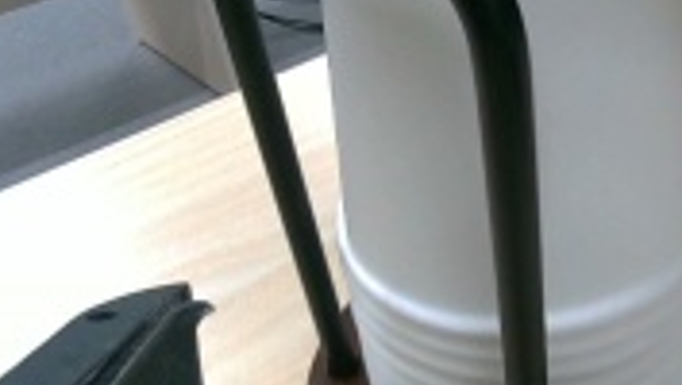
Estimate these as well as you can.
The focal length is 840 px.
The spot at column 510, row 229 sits 4.1 inches from the camera.
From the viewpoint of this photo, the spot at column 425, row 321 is 5.5 inches away.
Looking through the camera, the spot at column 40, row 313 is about 10.2 inches away.
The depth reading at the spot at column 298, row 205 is 6.6 inches.
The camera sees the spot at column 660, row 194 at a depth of 5.1 inches.
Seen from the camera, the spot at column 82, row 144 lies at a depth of 63.1 inches.
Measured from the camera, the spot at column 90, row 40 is 79.8 inches away.
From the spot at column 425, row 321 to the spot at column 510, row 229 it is 1.6 inches.
